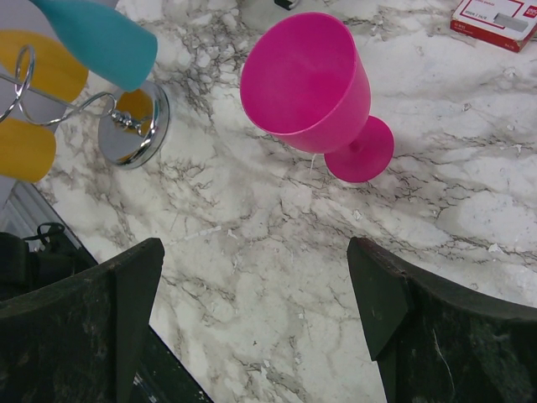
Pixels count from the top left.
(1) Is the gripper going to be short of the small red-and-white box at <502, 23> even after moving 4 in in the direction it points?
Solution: yes
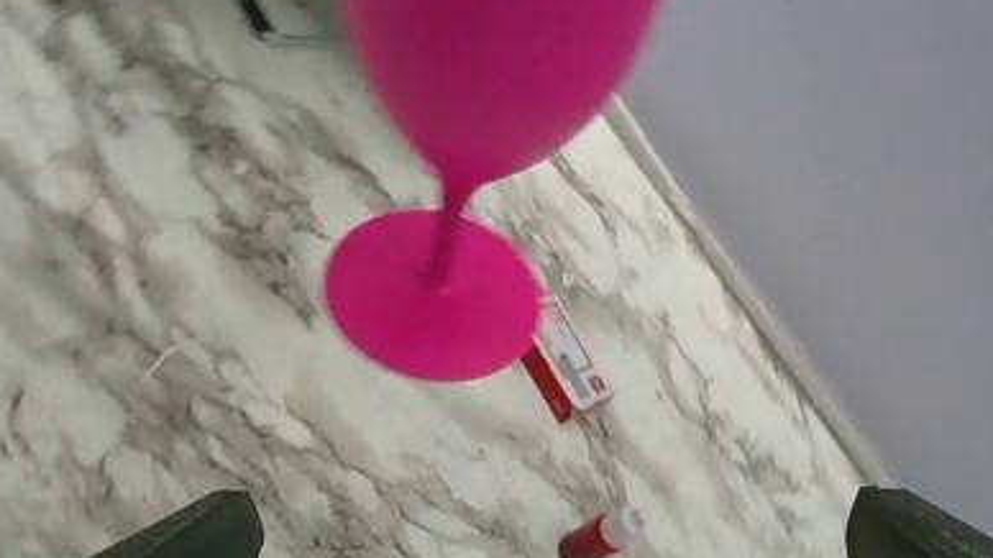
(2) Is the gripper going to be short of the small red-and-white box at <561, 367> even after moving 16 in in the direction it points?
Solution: no
